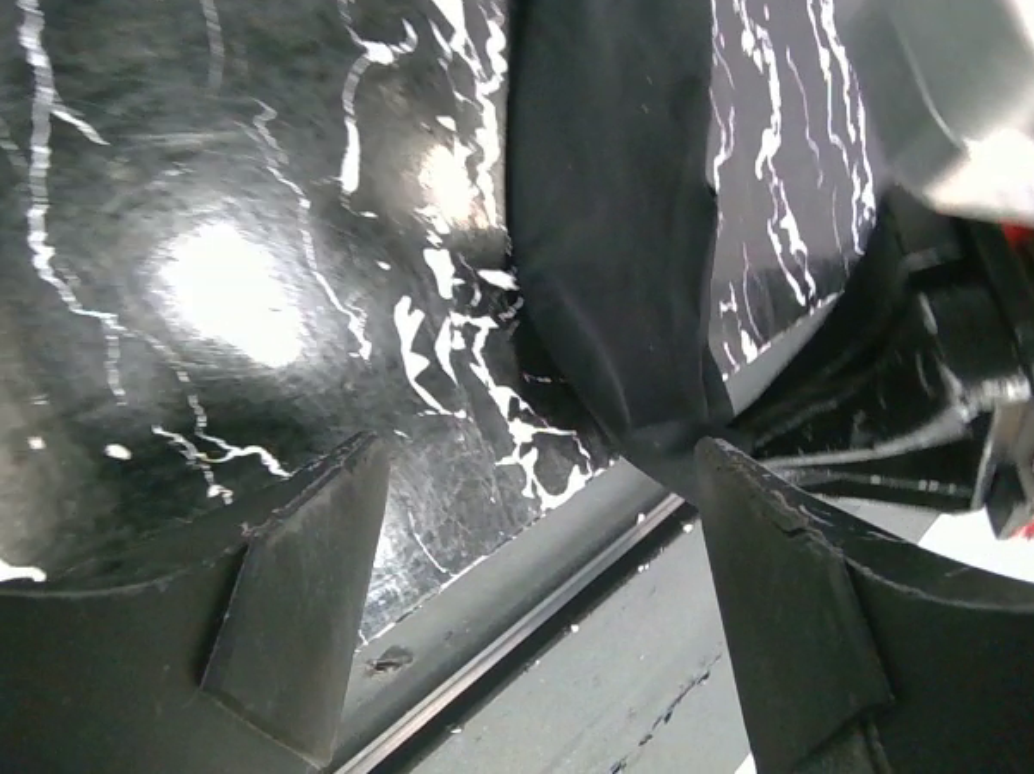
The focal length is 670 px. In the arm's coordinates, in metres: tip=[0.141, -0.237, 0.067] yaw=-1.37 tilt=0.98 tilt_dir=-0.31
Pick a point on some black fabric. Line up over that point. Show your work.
Black fabric: at (609, 193)
Where the gripper would land: (426, 422)
Offset right in the picture ≈ 0.066 m
Offset up in the picture ≈ 0.075 m
Picture right, in the arm's axes = (cos(yaw), sin(yaw)) = (cos(-1.37), sin(-1.37)) = (0.199, -0.980)
Picture up, in the arm's axes = (-sin(yaw), cos(yaw)) = (0.980, 0.199)
Move = offset right × picture right + offset up × picture up = 0.066 × (0.199, -0.980) + 0.075 × (0.980, 0.199) = (0.087, -0.050) m
Target = tip + move = (0.141, -0.237) + (0.087, -0.050) = (0.228, -0.287) m
Length of the move = √(0.087² + (-0.050)²) = 0.100 m
Already lined up (within 0.02 m)? 0.100 ≥ 0.02, so no
